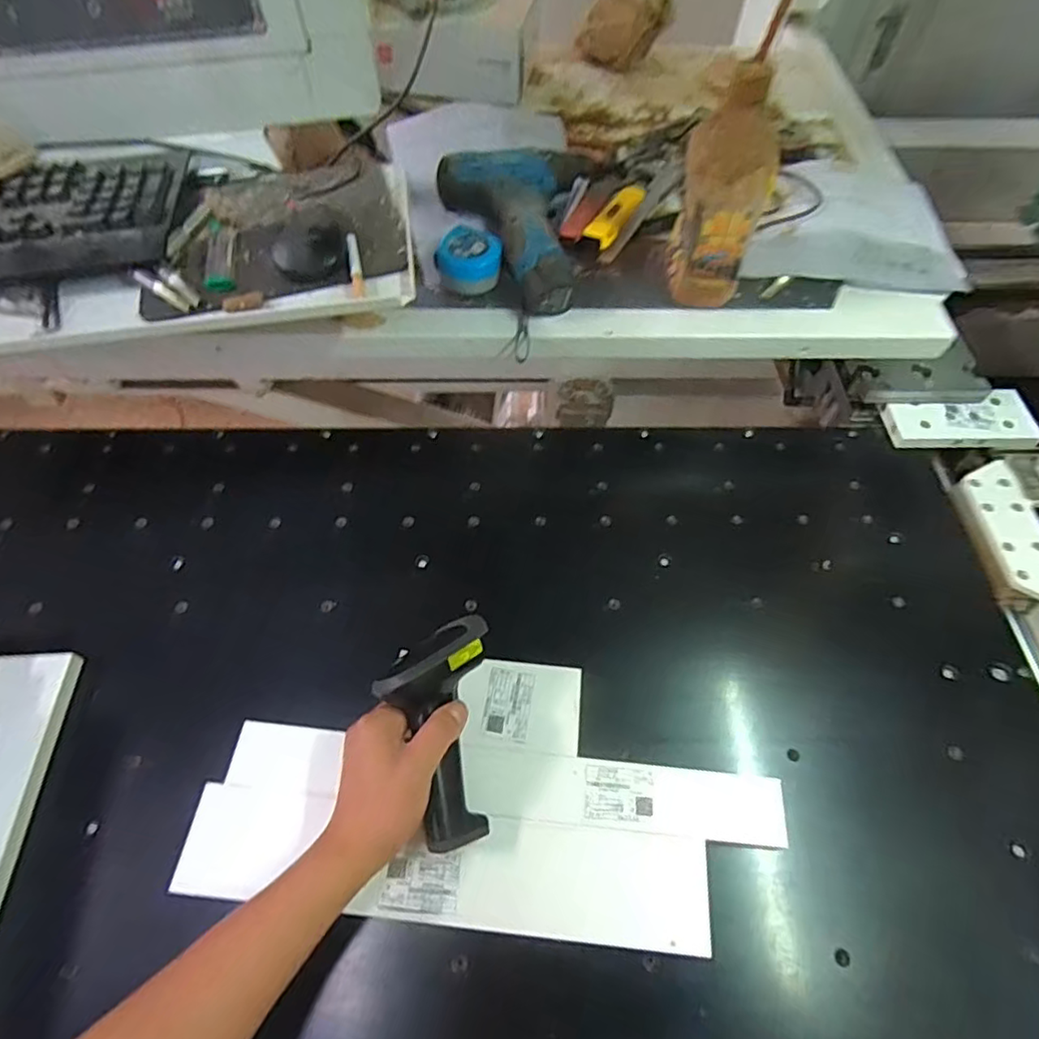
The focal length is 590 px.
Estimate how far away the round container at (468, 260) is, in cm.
61.3
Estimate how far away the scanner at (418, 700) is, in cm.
45.4
